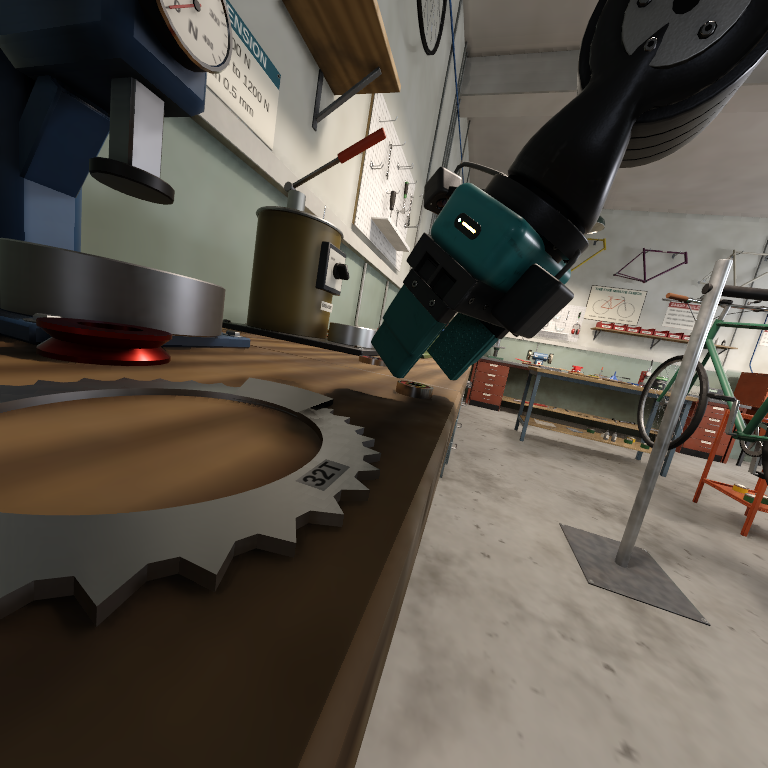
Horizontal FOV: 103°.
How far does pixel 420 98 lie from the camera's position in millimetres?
1988

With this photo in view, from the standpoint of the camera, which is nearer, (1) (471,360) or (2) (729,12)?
(2) (729,12)

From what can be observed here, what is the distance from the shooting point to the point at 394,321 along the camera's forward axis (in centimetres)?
20.4

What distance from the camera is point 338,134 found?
1.205m

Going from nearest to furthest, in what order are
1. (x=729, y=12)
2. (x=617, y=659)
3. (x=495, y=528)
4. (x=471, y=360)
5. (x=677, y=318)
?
(x=729, y=12), (x=471, y=360), (x=617, y=659), (x=495, y=528), (x=677, y=318)

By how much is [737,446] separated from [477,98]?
6395mm

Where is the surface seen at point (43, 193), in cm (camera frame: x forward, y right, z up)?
(28.3, -32.0, 17.9)

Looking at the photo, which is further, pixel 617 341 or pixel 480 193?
pixel 617 341

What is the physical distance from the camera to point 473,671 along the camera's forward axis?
895mm

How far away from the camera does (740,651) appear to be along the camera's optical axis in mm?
1143

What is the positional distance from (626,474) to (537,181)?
3.872 m

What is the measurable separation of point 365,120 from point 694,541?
10.103 feet

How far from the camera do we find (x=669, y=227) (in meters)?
4.826

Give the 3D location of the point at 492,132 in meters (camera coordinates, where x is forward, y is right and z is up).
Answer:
(3.785, 1.364, 3.162)

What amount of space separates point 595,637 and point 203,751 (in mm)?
1583

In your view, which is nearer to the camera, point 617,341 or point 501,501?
point 501,501

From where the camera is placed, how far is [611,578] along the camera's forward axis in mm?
1411

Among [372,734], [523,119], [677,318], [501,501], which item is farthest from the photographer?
[677,318]

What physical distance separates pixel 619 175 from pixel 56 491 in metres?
6.006

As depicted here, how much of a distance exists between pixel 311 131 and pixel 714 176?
18.224 feet

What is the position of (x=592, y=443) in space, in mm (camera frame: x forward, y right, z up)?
(4126, 2857, -815)

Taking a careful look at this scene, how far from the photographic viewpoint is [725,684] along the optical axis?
1.000 meters

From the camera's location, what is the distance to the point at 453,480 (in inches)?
85.33
